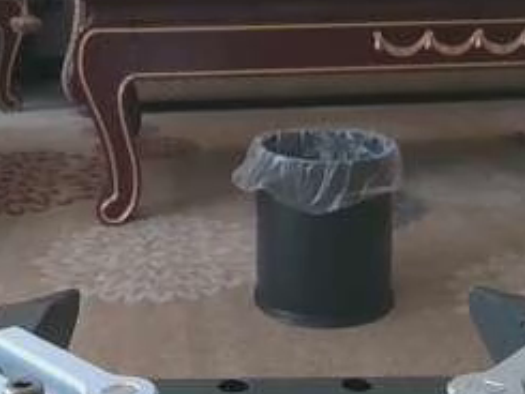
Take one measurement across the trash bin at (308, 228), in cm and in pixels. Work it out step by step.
Actual span ≈ 20.0 cm
Edges: (258, 228), (391, 228)
Span in pixels = 391 − 258 = 133 px
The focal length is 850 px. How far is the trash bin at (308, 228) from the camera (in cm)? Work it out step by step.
Depth = focal length × actual span / span in pixels = 850 × 20.0 / 133 = 127.8 cm
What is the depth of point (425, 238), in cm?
164.0
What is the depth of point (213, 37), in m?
1.701
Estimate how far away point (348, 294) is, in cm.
124.1
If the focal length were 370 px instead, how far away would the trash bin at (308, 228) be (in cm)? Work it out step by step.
Depth = focal length × actual span / span in pixels = 370 × 20.0 / 133 = 55.6 cm
